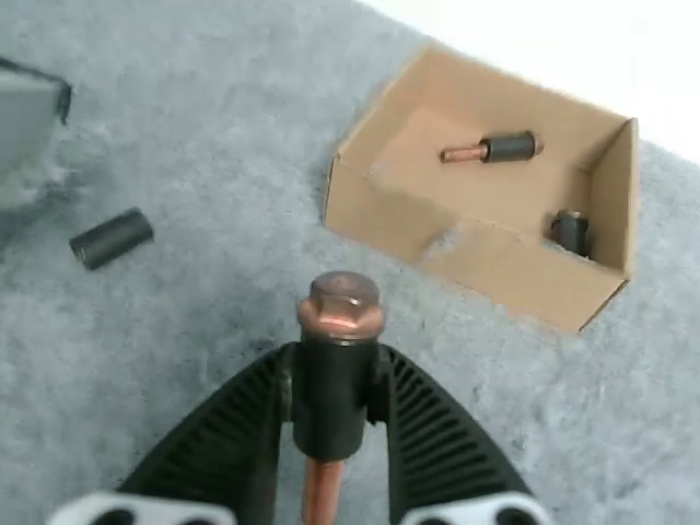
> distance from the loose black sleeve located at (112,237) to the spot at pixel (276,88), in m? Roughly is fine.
0.18 m
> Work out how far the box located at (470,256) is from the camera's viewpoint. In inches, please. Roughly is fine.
10 in
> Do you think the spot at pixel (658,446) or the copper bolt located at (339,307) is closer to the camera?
the copper bolt located at (339,307)
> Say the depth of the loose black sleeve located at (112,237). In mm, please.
238 mm
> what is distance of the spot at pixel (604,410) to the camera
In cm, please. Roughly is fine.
23 cm
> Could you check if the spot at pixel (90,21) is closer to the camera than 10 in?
no
